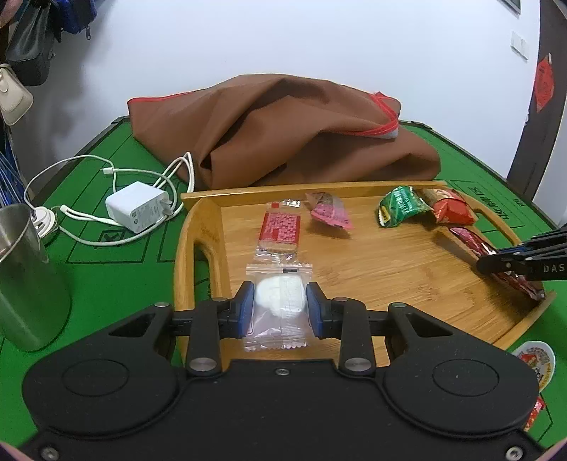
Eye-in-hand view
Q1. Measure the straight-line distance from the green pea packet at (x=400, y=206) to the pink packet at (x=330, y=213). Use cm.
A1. 9.4 cm

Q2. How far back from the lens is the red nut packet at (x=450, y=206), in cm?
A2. 27.2 cm

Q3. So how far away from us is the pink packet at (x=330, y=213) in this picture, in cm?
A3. 25.1 cm

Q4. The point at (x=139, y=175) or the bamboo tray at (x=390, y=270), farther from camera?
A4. the point at (x=139, y=175)

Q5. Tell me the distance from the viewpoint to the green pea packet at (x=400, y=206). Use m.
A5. 0.279 m

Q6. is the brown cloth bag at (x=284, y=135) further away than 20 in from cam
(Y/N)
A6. N

